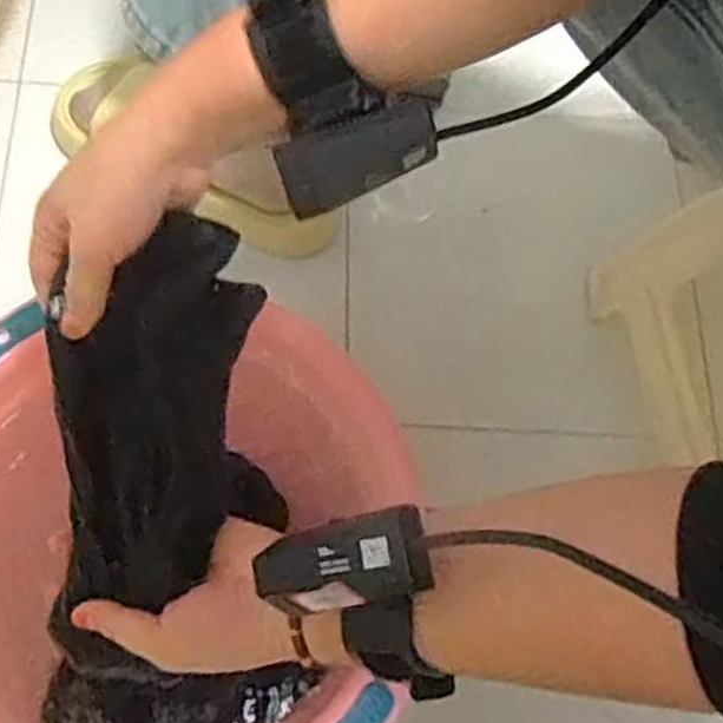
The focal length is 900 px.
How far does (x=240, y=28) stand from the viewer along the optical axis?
0.371 meters

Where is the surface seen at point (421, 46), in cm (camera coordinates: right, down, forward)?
(2.4, -13.4, 37.4)

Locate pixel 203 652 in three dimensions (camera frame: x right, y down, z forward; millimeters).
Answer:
(-77, 137, 431)

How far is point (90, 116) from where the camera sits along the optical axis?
28.03 inches

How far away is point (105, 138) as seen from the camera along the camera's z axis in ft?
1.259

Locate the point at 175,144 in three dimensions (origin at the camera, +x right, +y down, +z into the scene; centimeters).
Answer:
(-8.4, -9.7, 38.4)

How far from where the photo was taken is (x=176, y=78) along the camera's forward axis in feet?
1.237

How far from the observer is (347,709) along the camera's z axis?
0.541 meters

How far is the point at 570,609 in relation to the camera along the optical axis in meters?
0.341

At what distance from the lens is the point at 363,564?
35.2cm

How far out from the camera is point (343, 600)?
1.205 feet

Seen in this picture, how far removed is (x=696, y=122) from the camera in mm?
429
